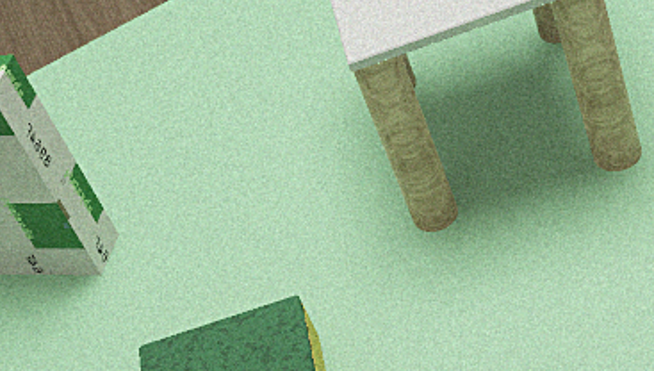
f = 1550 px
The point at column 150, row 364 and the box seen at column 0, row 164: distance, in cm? 17.0 cm.
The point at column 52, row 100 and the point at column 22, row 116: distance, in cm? 24.5 cm.
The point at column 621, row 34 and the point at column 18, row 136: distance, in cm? 40.9 cm.
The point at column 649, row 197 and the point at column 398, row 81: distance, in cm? 17.4 cm.
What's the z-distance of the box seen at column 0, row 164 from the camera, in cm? 98.6 cm.
